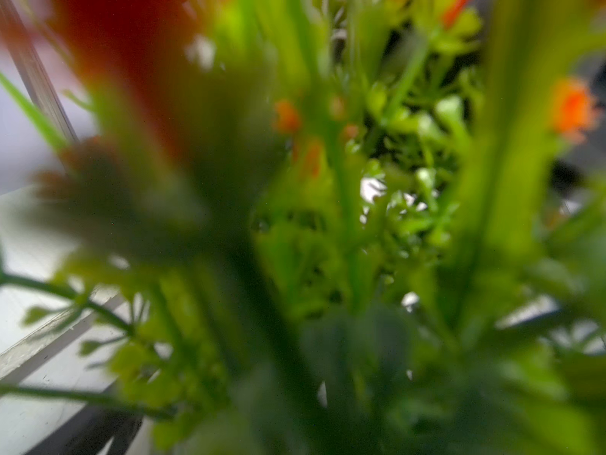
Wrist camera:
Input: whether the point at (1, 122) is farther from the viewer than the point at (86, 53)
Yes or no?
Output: yes
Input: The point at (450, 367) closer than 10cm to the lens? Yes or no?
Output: yes
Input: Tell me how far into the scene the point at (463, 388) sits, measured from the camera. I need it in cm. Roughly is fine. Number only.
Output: 7
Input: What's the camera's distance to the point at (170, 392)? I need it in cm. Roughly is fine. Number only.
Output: 7
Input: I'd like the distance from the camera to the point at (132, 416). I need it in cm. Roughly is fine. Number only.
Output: 8
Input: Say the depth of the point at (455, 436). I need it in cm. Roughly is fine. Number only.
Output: 7
